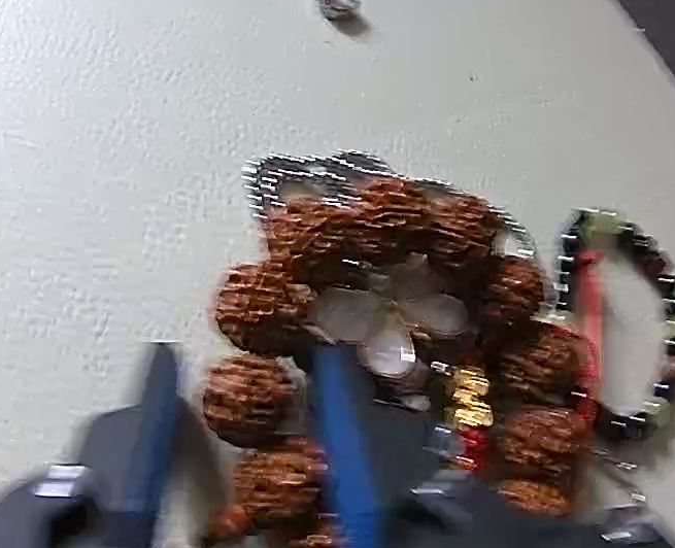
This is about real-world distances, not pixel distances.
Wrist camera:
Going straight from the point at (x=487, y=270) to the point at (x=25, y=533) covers 103 mm.
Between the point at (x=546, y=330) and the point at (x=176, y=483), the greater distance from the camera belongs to the point at (x=546, y=330).
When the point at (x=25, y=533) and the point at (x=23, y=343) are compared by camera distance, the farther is the point at (x=23, y=343).
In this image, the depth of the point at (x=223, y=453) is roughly 124 mm.
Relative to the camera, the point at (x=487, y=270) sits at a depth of 135 mm.
